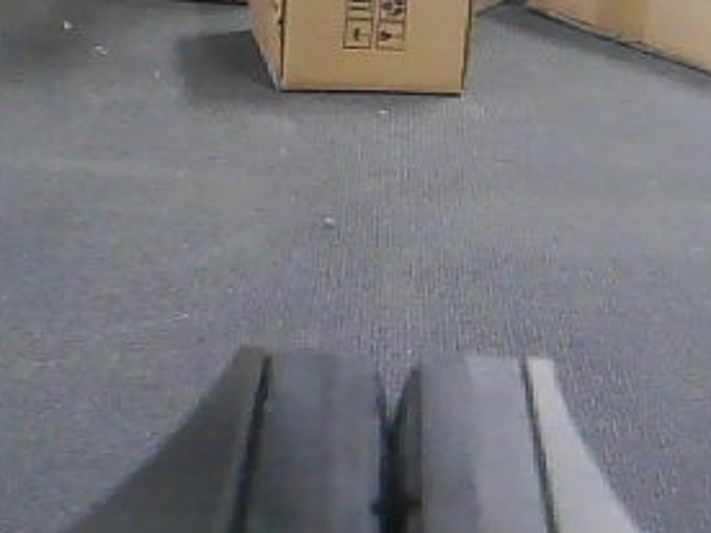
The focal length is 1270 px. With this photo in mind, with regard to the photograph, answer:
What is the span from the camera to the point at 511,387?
109mm

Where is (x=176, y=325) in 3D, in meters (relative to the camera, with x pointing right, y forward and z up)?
(-0.064, 0.463, -0.021)

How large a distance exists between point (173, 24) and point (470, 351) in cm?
46.7

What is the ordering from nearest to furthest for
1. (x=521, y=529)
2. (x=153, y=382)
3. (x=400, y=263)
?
(x=521, y=529), (x=153, y=382), (x=400, y=263)

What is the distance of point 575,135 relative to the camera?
2.330ft

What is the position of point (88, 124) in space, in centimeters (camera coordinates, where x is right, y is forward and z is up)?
(-13.9, 66.3, 7.4)

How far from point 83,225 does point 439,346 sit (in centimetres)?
16.9

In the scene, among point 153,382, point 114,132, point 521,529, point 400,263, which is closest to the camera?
point 521,529

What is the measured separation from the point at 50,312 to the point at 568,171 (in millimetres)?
297

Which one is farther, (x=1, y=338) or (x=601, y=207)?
(x=601, y=207)

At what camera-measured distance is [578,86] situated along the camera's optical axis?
802mm

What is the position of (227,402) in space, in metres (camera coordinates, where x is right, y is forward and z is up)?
(-0.011, 0.108, -0.011)

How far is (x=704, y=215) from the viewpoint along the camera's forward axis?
0.611 metres

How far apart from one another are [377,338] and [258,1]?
15.93 inches

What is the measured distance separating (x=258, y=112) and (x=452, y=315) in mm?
255

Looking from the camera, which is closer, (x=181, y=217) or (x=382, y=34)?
(x=181, y=217)

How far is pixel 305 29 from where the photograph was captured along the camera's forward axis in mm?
722

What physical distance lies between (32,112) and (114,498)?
23.85 inches

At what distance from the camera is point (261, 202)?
58.1cm

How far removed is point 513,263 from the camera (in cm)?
54.0

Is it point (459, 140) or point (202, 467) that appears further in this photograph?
point (459, 140)

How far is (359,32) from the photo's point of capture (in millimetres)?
728

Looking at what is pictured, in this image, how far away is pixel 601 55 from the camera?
2.895ft
